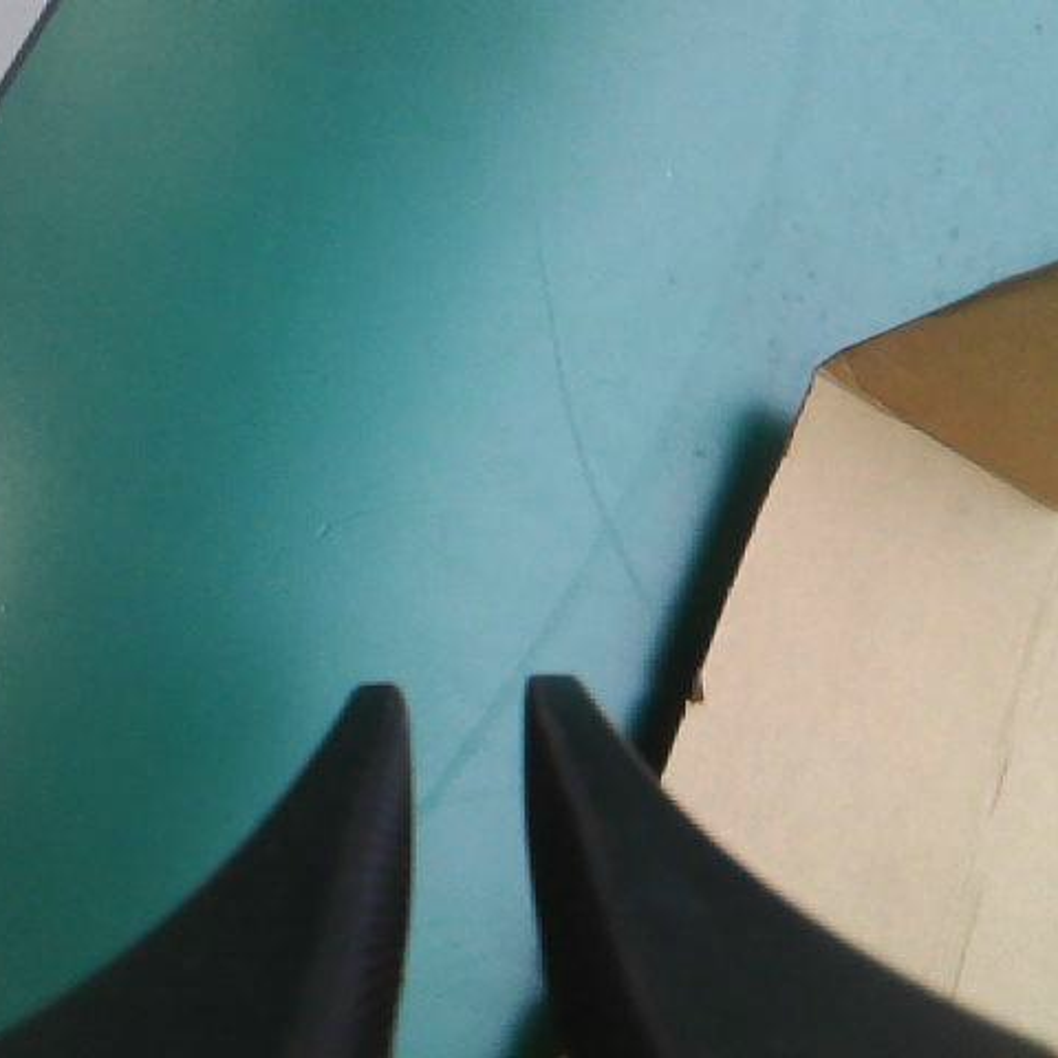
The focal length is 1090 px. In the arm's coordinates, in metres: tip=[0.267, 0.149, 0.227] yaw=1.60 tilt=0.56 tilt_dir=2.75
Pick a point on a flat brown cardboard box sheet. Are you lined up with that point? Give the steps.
Flat brown cardboard box sheet: at (904, 730)
Where the gripper would land: (308, 694)
Gap right in the image ~ 0.167 m
Gap up in the image ~ -0.017 m
Image right, in the arm's axes = (cos(yaw), sin(yaw)) = (cos(1.60), sin(1.60)) = (-0.029, 1.000)
Image up, in the arm's axes = (-sin(yaw), cos(yaw)) = (-1.000, -0.029)
Move = gap right * image right + gap up * image up = 0.167 * (-0.029, 1.000) + (-0.017) * (-1.000, -0.029) = (0.012, 0.167) m
Target = tip + move = (0.267, 0.149) + (0.012, 0.167) = (0.279, 0.316) m
Length of the move = sqrt(0.012**2 + 0.167**2) = 0.167 m
Lined up (within 0.02 m)? 0.167 >= 0.02, so no
